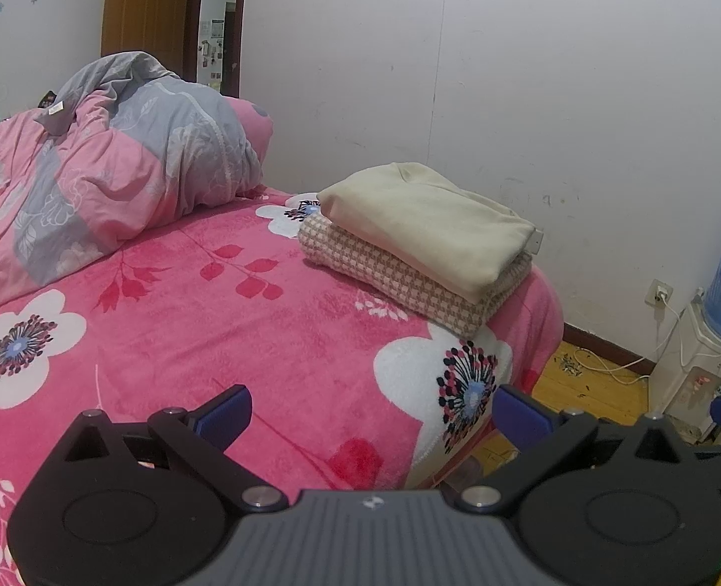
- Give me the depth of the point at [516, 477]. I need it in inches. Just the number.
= 2.4
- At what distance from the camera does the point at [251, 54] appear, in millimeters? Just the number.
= 1667
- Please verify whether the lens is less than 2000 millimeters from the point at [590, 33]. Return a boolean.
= true
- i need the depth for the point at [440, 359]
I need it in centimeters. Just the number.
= 38.2
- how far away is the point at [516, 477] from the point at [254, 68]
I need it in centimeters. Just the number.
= 215.0
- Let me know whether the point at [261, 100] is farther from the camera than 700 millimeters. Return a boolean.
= true
